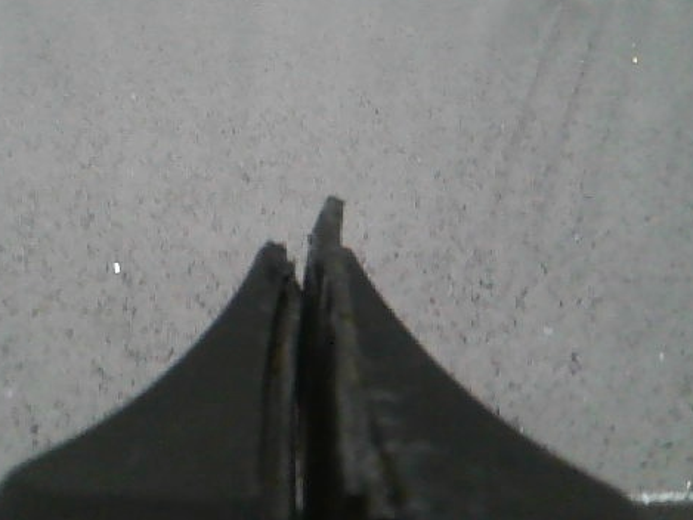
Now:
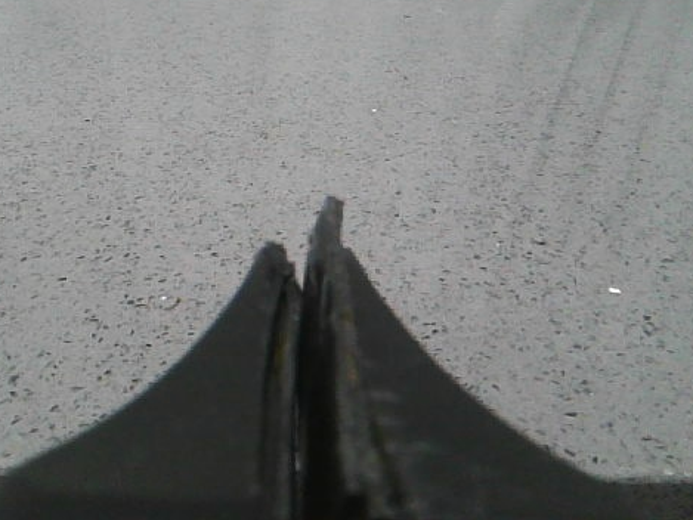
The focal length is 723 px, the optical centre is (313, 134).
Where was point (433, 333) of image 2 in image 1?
hidden
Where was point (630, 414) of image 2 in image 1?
hidden
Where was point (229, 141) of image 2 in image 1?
[214, 181]
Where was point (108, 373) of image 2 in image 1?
hidden
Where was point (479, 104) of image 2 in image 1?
[443, 135]
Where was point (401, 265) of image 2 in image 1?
hidden
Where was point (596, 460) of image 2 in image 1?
hidden
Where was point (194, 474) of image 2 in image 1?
on the gripper
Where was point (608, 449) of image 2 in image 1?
hidden
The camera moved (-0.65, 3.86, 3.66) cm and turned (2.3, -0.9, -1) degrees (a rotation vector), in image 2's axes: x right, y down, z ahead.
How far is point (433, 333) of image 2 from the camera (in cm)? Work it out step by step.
Match in image 1: hidden, so can't triangulate
Estimated depth ≈ 23.7 cm
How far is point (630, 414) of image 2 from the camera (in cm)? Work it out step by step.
Match in image 1: hidden, so can't triangulate
Estimated depth ≈ 20.8 cm
